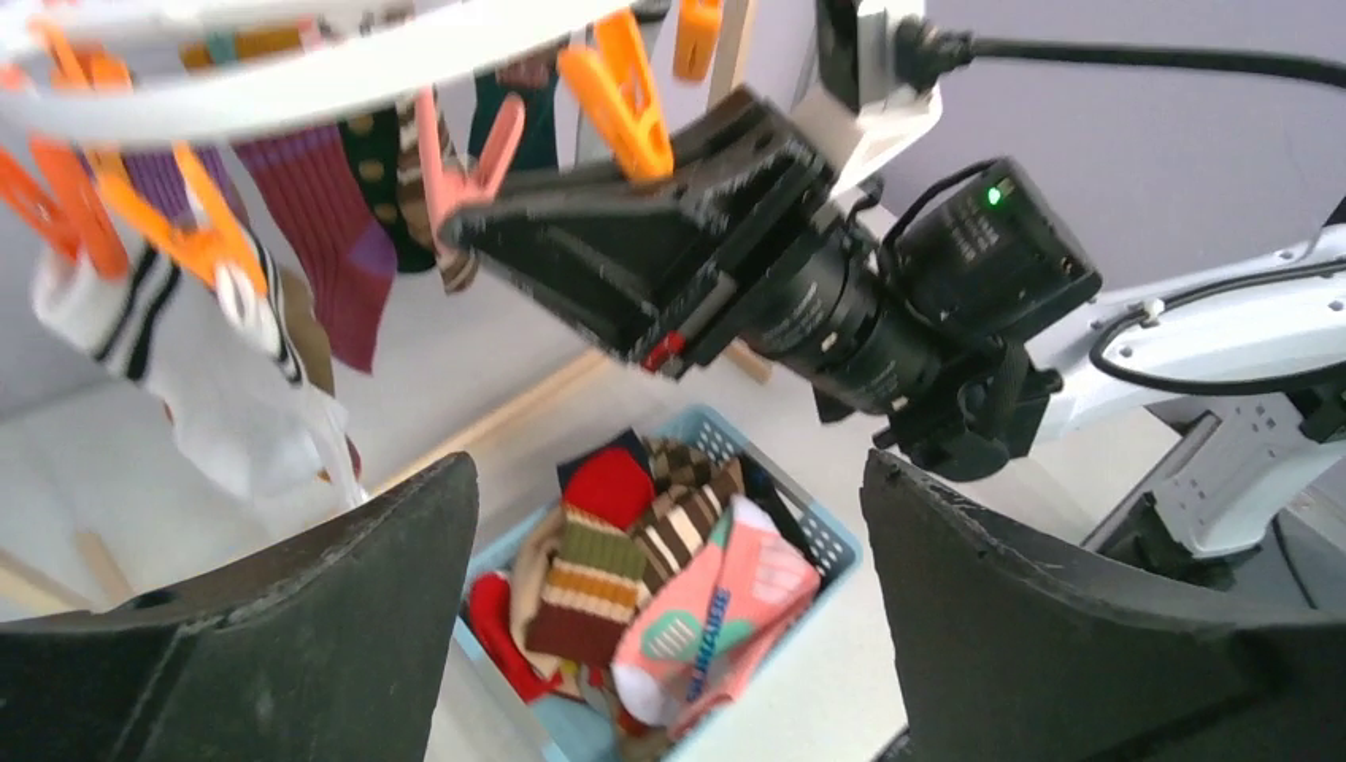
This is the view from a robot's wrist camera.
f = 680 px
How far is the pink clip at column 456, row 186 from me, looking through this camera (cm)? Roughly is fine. Somewhere near 22 cm.
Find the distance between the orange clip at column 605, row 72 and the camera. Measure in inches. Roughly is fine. Somewhere near 8 in.
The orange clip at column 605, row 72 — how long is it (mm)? Around 42 mm long.
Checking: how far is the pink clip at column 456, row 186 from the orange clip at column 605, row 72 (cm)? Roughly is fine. Estimated: 6 cm.
